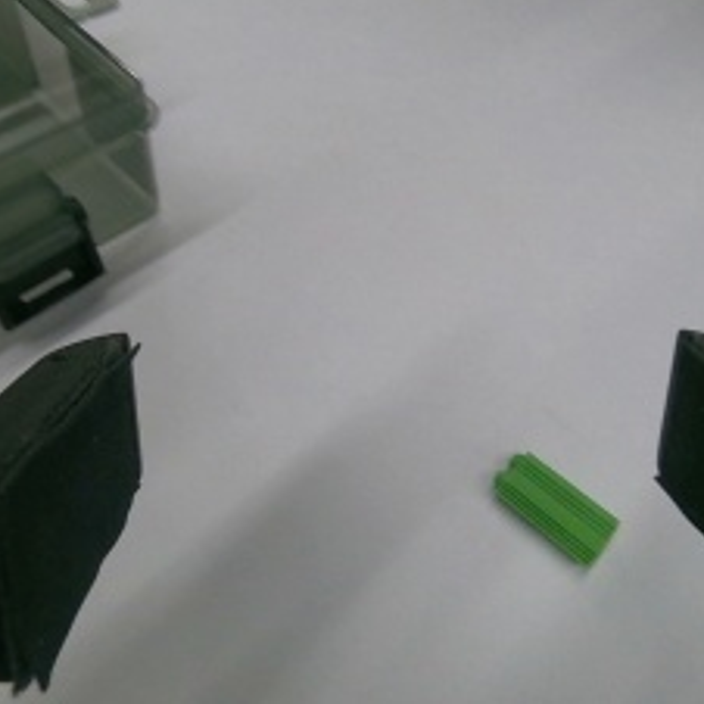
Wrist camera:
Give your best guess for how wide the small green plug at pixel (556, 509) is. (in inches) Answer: ~0.5 inches
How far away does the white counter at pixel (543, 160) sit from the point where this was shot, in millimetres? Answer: ~211 millimetres
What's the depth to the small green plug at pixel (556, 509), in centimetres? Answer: ~14.3 centimetres
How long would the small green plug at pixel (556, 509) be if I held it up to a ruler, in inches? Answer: ~1.0 inches
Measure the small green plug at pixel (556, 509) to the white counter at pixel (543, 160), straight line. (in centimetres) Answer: ~11.5 centimetres
